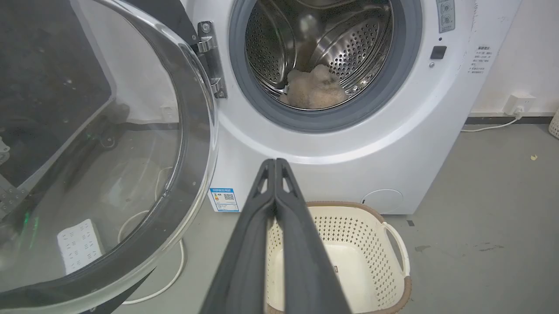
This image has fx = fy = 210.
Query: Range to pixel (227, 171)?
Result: 56.1 cm
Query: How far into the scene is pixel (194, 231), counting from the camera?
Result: 66.3 cm
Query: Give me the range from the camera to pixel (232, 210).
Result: 66.7 cm
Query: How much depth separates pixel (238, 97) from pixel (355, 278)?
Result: 7.3 cm
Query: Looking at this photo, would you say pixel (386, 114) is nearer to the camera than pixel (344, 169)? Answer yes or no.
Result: yes
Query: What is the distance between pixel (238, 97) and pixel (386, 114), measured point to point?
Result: 31.9 cm
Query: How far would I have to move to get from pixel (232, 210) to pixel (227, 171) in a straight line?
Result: 17.1 cm
